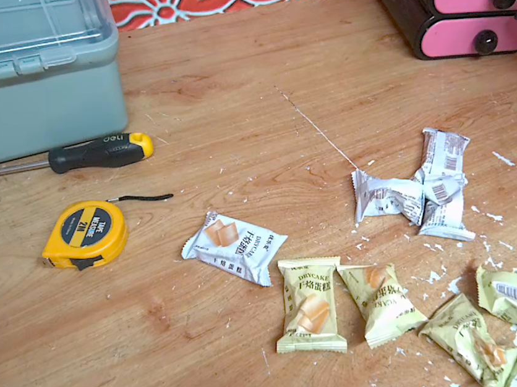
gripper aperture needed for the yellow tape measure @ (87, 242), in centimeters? Width-wise, the yellow tape measure @ (87, 242) comes in at 6.1 centimeters.
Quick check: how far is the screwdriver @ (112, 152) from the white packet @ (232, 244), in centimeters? distance from the screwdriver @ (112, 152) to the white packet @ (232, 244) is roughly 16.2 centimeters
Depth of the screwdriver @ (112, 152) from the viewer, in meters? Looking through the camera, the screwdriver @ (112, 152) is about 0.417 meters away.
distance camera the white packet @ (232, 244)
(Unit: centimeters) Seen from the camera, the white packet @ (232, 244) lies at a depth of 36.7 centimeters.
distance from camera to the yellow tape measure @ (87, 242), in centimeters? Along the camera's viewing axis, the yellow tape measure @ (87, 242) is 35.3 centimeters out.
